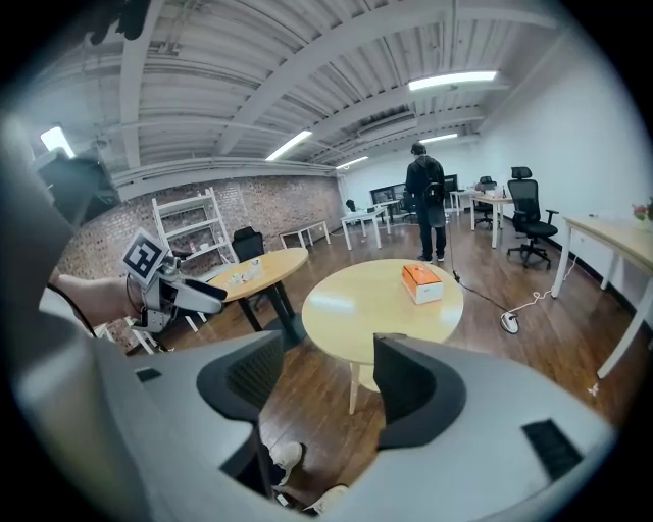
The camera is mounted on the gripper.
- dist the surface at <322, 185> to the surface at <354, 235>: 2.60 m
- farther target (the surface at <405, 228>, the surface at <242, 204>): the surface at <405, 228>
- estimated depth of the surface at <291, 260>: 1.16 m
- larger camera distance the surface at <230, 326> or the surface at <354, 235>: the surface at <354, 235>
